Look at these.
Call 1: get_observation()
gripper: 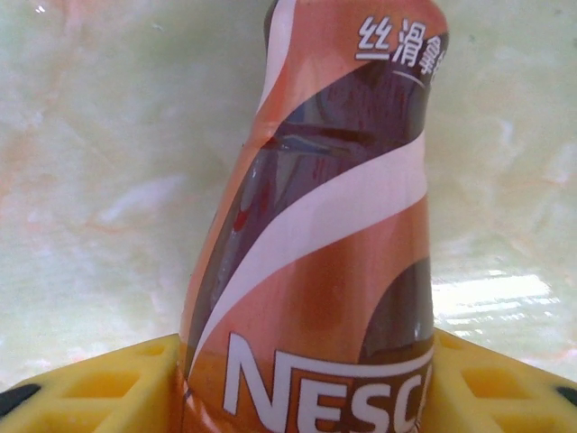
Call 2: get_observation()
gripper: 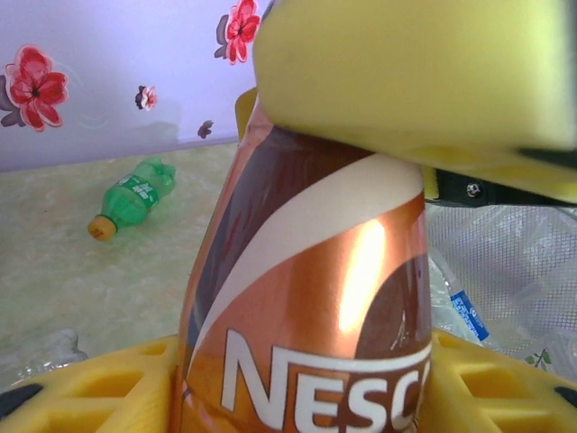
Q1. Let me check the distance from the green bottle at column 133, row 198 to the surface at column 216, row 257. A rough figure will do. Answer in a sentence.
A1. The estimated distance from the surface at column 216, row 257 to the green bottle at column 133, row 198 is 18 inches.

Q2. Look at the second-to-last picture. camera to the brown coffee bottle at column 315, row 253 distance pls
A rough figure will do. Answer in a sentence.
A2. Relative to the camera, the brown coffee bottle at column 315, row 253 sits at a depth of 2 inches.

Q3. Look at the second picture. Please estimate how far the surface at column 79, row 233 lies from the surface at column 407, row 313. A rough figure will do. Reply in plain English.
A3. Straight-line distance, the surface at column 79, row 233 to the surface at column 407, row 313: 20 inches.

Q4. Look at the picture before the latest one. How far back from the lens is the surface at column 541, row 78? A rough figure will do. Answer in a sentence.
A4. By my estimate, the surface at column 541, row 78 is 4 inches from the camera.

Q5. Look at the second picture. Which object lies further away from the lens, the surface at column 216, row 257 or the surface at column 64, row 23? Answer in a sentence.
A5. Measured from the camera, the farther of the surface at column 216, row 257 and the surface at column 64, row 23 is the surface at column 64, row 23.

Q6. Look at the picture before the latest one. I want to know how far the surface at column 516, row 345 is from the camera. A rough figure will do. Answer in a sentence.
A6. The image puts the surface at column 516, row 345 at a depth of 5 inches.

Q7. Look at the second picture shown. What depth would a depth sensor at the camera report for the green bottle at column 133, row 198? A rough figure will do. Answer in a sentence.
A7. From the lens, the green bottle at column 133, row 198 is about 19 inches away.

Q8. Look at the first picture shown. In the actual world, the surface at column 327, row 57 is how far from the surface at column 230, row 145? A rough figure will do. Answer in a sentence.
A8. The distance of the surface at column 327, row 57 from the surface at column 230, row 145 is about 2 inches.

